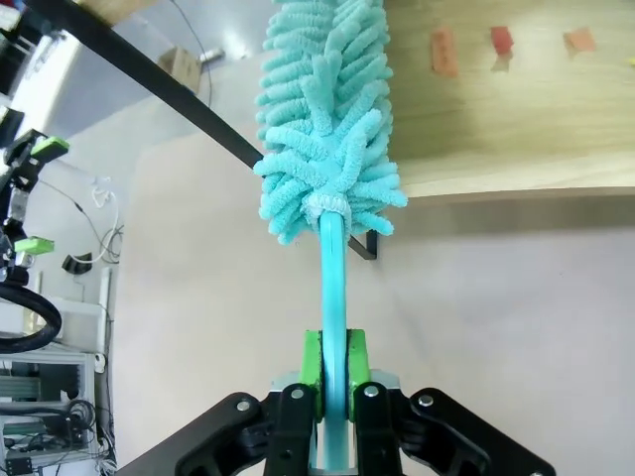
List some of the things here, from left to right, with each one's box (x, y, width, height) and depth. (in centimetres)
- cardboard box: [158, 47, 43, 46]; 174.0 cm
- orange paper piece: [431, 27, 27, 50]; 22.0 cm
- red paper piece: [490, 26, 24, 30]; 20.4 cm
- orange paper piece: [565, 27, 31, 25]; 18.1 cm

